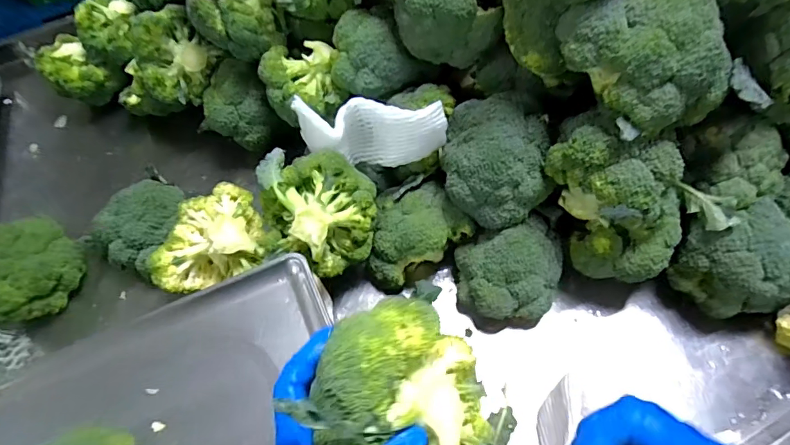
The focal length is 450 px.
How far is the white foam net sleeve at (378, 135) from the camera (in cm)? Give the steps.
Edge pixels: (300, 128), (446, 135)
Physical span ≈ 16.4 cm
Span in the image = √((446 - 300)² + (135 - 128)²) = 146 px
Depth = focal length · physical span / span in the image = 450 · 16.4 / 146 = 50.5 cm
